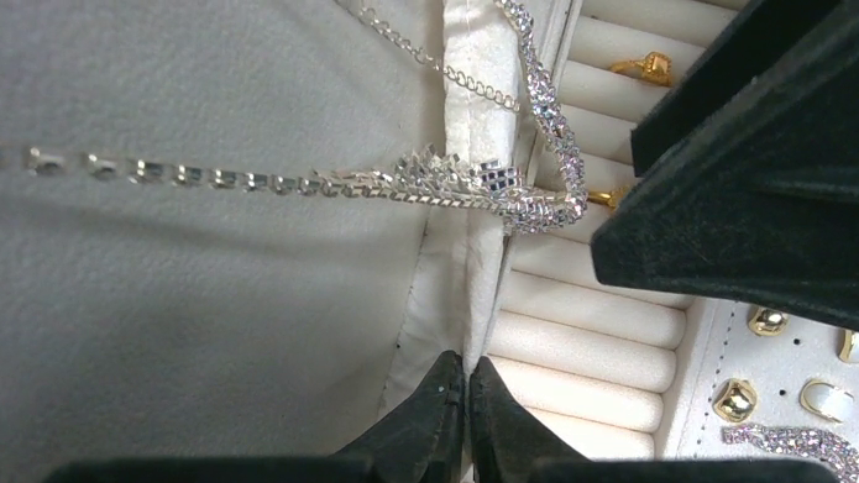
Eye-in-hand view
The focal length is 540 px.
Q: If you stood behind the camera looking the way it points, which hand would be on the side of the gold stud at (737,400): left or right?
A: right
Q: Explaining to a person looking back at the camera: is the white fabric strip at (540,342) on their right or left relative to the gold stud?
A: right
